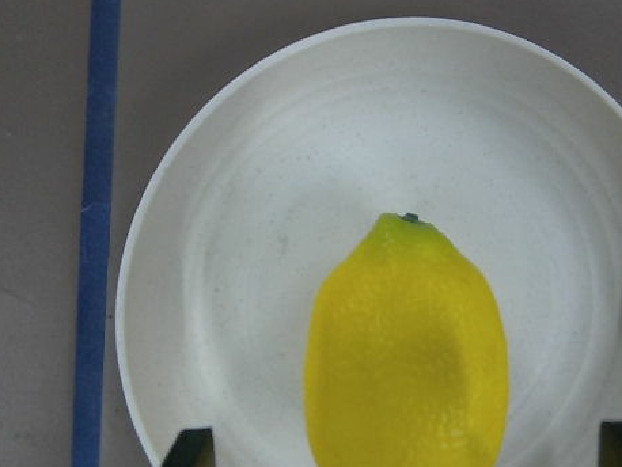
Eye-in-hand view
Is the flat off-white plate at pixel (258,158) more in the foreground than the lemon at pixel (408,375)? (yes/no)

No.

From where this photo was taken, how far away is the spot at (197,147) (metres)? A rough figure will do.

The spot at (197,147) sits about 0.21 m away.

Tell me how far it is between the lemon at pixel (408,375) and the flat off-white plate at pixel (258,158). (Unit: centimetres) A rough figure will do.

They're about 9 cm apart.

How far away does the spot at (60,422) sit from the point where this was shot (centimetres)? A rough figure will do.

That's 23 cm.

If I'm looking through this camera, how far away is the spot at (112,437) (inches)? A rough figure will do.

9 in.

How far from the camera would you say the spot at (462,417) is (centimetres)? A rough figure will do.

Looks like 17 cm.

